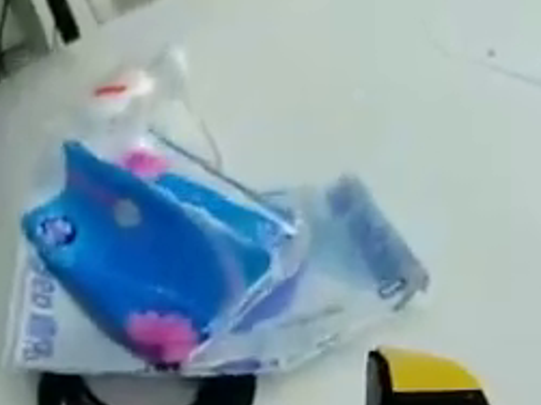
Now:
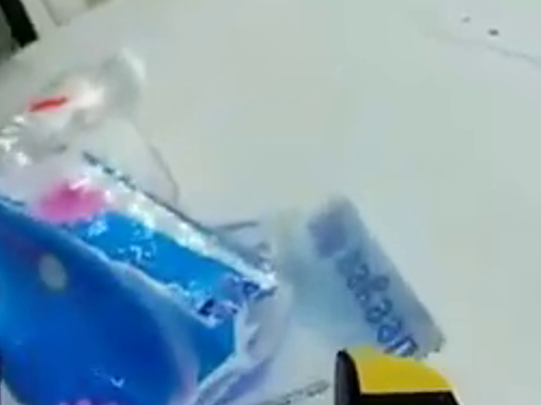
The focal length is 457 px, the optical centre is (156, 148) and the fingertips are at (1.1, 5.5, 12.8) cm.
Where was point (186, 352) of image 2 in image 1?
[237, 272]
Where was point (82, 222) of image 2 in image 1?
[151, 178]
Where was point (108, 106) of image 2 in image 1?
[160, 93]
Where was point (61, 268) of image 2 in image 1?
[135, 210]
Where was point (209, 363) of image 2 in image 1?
[251, 280]
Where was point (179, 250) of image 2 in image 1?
[229, 205]
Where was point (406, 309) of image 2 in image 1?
[399, 255]
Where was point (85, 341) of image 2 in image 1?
[151, 266]
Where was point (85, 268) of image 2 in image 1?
[158, 209]
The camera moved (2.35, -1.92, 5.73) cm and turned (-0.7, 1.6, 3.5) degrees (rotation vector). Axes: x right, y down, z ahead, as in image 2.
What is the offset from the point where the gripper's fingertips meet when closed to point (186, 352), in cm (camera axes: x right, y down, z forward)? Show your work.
In image 1: (237, 272)
Lens distortion: too large to triangulate
Depth ≈ 14.3 cm
Right of the camera ≈ 1.0 cm
Down from the camera ≈ 6.9 cm
From the fingertips = (right, down, depth) − fingertips = (1.0, 6.9, 14.3) − (1.1, 5.5, 12.8) = (-0.1, 1.4, 1.5) cm
Is that point where the fingertips would close? no
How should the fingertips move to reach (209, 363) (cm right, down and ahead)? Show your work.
In image 1: (251, 280)
Lens distortion: too large to triangulate
Depth ≈ 13.8 cm
Right of the camera ≈ 1.7 cm
Down from the camera ≈ 7.1 cm
From the fingertips = (right, down, depth) − fingertips = (1.7, 7.1, 13.8) − (1.1, 5.5, 12.8) = (0.6, 1.6, 1.0) cm
Is that point where the fingertips would close? maybe
